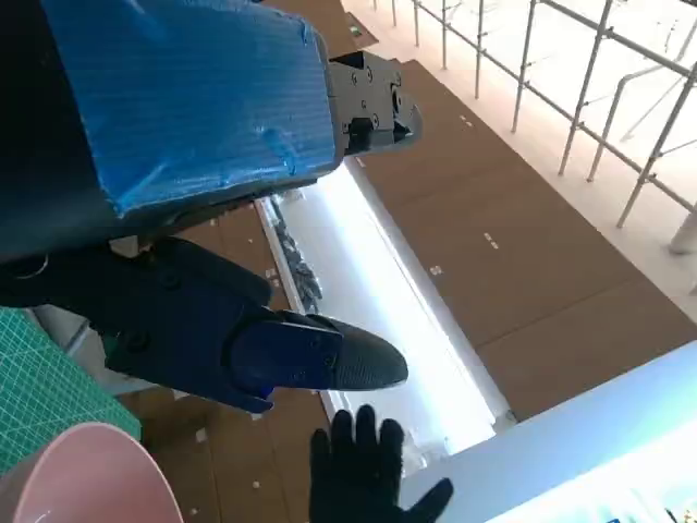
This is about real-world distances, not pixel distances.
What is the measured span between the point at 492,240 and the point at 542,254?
0.25 metres

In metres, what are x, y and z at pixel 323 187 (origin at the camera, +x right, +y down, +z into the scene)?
(-0.183, -0.597, 3.357)

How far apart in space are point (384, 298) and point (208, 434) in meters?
1.23

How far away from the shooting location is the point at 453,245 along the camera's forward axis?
89.76 inches

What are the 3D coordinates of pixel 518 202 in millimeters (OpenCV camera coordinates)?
(952, -344, 2363)

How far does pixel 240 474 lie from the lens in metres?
1.80

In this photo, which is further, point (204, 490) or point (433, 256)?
point (433, 256)

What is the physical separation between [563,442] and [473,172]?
190.7cm

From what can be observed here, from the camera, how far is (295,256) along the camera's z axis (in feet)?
9.40

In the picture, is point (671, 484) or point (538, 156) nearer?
point (671, 484)

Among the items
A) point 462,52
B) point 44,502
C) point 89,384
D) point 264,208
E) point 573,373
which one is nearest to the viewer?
point 44,502

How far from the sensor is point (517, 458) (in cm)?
93.5

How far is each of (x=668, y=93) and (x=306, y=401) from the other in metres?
2.69

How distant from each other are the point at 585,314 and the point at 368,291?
3.976 feet

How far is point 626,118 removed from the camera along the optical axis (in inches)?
104.25

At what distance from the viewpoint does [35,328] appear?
0.44 metres

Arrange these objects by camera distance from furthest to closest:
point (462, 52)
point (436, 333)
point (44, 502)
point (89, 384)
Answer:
point (462, 52) > point (436, 333) > point (89, 384) > point (44, 502)

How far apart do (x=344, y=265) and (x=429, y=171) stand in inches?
31.93

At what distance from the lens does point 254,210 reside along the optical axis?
2.81m

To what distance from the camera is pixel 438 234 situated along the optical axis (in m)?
2.35

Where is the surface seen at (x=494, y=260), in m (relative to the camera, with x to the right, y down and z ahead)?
(0.750, -0.016, 2.166)

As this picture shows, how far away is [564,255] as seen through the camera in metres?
2.10

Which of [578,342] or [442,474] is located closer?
[442,474]
